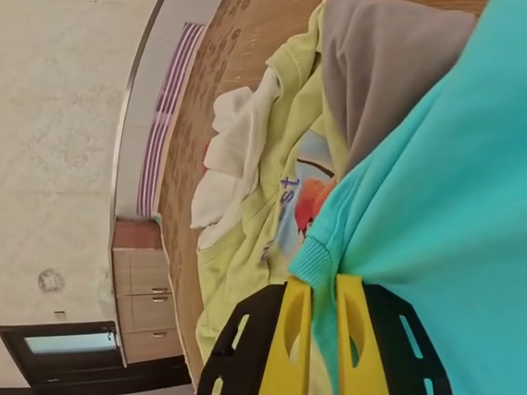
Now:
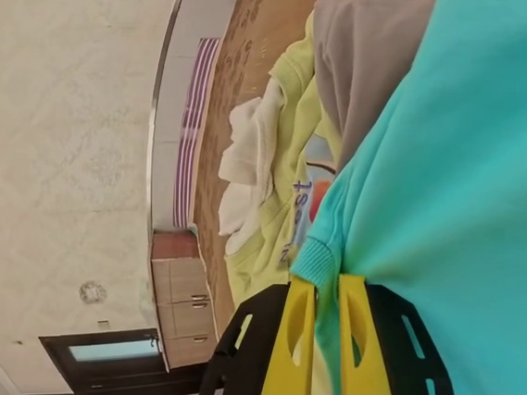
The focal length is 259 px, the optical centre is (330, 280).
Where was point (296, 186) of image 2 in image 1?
[284, 182]
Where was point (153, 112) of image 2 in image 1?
[127, 93]
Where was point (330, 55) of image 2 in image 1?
[346, 54]
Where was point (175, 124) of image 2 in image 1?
[149, 107]
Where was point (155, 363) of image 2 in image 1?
[111, 357]
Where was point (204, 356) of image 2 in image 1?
[163, 352]
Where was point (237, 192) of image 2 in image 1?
[215, 184]
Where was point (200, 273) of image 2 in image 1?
[162, 265]
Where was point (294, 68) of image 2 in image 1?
[293, 61]
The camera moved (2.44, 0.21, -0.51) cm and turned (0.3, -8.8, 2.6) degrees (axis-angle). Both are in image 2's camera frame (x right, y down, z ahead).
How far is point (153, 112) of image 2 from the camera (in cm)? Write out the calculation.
In image 1: (127, 93)
Lens distortion: too large to triangulate
Depth by eye ~ 121.9 cm
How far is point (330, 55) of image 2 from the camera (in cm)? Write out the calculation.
In image 1: (346, 54)
Lens distortion: too large to triangulate
Depth by eye ~ 14.0 cm
